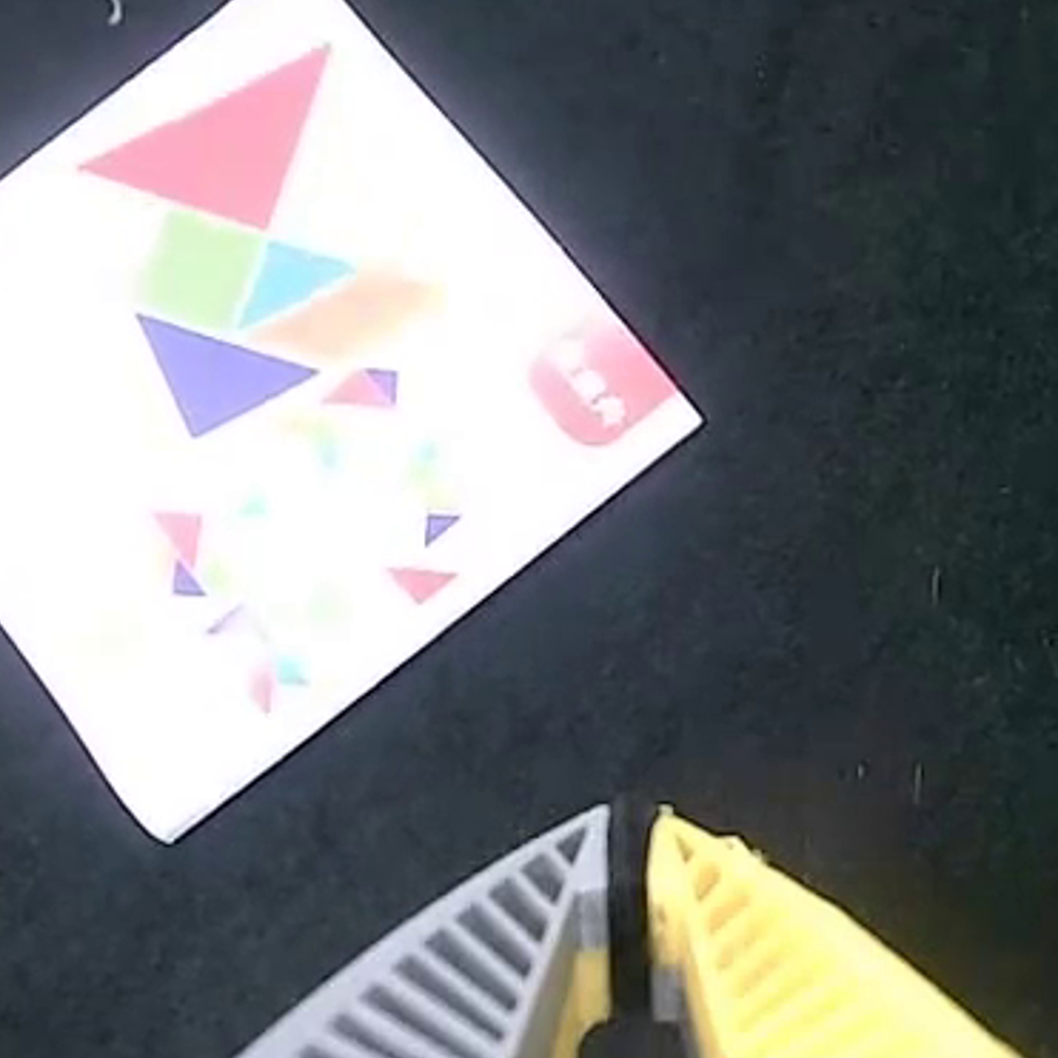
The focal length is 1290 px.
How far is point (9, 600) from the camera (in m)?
0.192
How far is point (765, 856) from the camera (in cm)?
18.5
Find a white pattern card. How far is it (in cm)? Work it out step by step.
Pixel: (240, 383)
Edges: (49, 147), (432, 637)
Apparent size = sqrt((432 - 49)**2 + (637 - 147)**2) = 622 px
Physical size ~ 9.8 cm
Distance = focal length * physical size / apparent size = 1290 * 9.8 / 622 = 20.3 cm
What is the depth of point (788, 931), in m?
0.120
